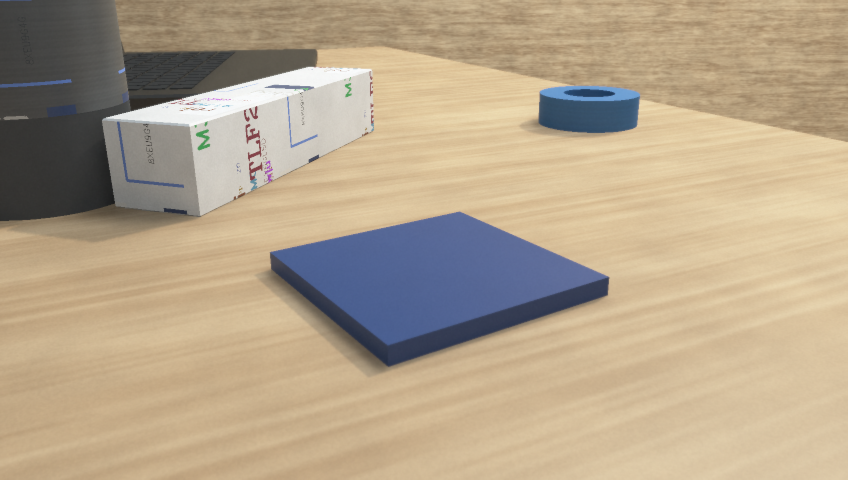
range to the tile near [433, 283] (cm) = 21
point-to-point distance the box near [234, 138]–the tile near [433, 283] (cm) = 14
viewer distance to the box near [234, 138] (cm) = 31
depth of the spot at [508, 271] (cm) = 22
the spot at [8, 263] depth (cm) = 25
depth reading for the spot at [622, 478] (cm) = 14
